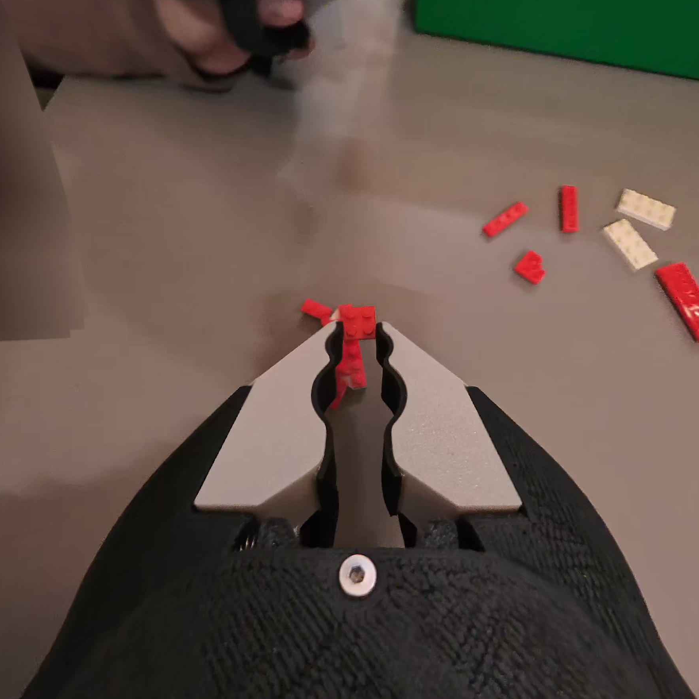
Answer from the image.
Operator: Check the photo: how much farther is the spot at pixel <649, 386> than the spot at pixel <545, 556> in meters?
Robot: 0.118
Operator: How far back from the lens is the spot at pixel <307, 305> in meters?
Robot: 0.182
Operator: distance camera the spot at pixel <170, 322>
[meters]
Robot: 0.190
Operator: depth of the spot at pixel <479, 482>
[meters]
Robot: 0.067
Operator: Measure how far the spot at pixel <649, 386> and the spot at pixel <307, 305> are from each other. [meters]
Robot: 0.197
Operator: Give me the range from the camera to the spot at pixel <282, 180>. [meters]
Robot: 0.214
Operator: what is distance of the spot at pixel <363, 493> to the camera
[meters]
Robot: 0.163
